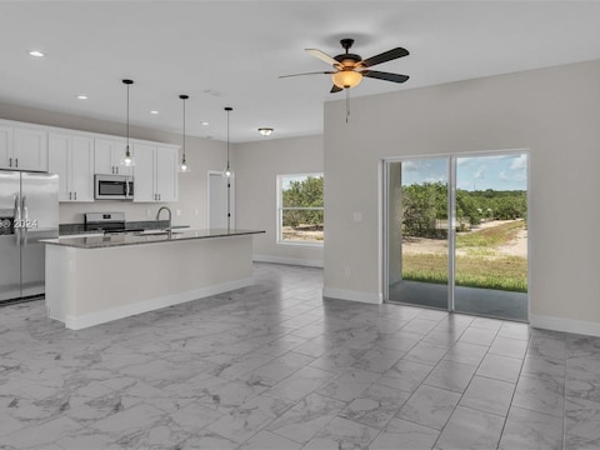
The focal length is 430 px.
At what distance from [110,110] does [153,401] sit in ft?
16.2

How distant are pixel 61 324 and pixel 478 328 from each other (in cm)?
443

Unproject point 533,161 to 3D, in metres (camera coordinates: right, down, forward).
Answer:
(2.44, -0.66, 4.70)

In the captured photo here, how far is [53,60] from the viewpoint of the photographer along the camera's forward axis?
4154mm

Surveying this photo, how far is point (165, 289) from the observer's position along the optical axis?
5471mm

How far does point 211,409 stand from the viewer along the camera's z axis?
2697mm

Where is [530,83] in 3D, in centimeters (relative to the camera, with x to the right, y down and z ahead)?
(241, -149, 470)

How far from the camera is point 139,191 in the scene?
24.1 ft

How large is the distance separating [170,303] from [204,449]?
3464 millimetres

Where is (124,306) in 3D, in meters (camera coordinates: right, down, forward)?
(-2.03, 0.95, 4.92)

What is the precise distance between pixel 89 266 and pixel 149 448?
284cm

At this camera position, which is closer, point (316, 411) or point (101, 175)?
point (316, 411)

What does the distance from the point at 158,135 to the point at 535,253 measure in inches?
255

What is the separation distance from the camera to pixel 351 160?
5.87 meters

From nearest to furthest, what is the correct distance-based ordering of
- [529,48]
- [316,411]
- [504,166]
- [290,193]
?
[316,411] < [529,48] < [504,166] < [290,193]

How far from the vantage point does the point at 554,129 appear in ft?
15.1

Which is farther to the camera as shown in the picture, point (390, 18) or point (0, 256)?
point (0, 256)

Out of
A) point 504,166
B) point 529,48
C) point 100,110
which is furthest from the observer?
point 100,110

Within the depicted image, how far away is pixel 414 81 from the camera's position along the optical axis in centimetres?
510

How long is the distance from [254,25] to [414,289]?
12.4 feet

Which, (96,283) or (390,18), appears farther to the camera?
(96,283)

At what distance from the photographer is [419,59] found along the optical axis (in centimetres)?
430

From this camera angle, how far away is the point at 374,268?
226 inches
